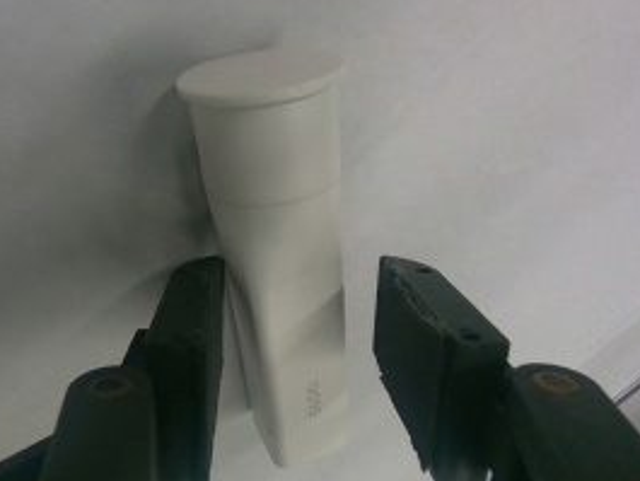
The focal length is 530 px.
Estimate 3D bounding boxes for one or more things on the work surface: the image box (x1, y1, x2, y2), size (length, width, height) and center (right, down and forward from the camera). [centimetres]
- white plastic marker: [176, 48, 348, 466]; [9.0, 2.4, 2.1]; [-0.9, 0.8, 11.2] cm

